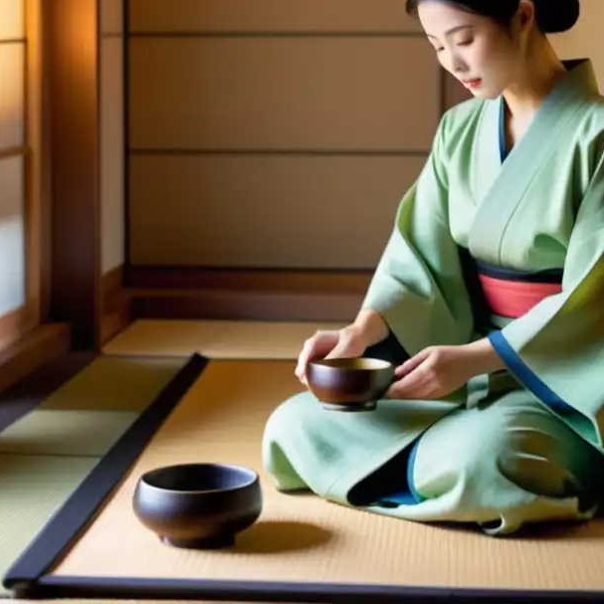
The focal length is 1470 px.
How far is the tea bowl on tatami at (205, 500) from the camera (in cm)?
258.4
